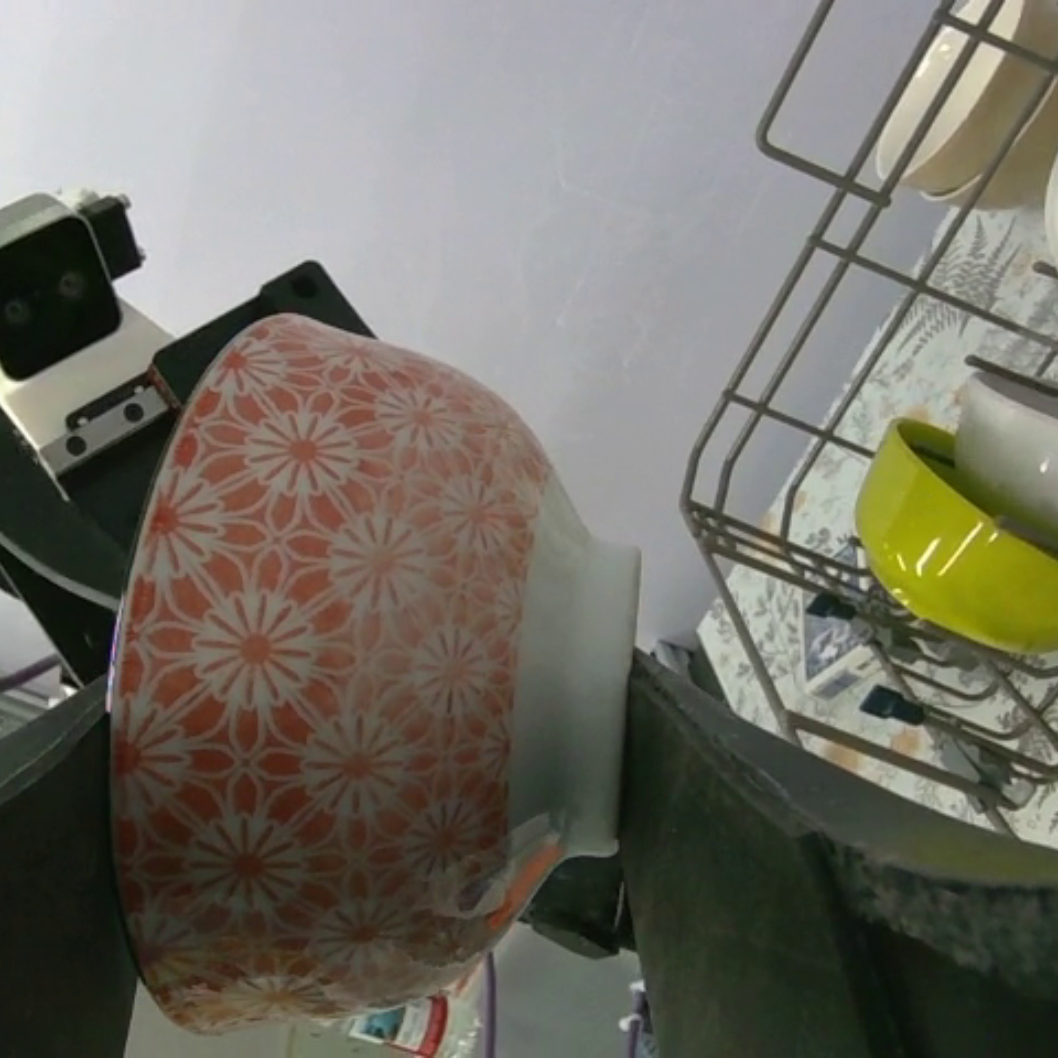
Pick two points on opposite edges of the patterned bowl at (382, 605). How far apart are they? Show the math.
Real span ≈ 6.2 cm
Edge pixels: (114, 661), (622, 707)
Span in the image = √((622 − 114)² + (707 − 661)²) = 510 px
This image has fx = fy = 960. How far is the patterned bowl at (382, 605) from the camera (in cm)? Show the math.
Depth = focal length × real span ÷ span in the image = 960 × 6.2 ÷ 510 = 11.7 cm
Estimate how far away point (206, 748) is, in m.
0.104
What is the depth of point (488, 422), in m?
0.129
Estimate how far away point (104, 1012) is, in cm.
10.4
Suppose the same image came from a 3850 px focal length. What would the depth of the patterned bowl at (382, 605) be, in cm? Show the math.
Depth = focal length × real span ÷ span in the image = 3850 × 6.2 ÷ 510 = 46.8 cm
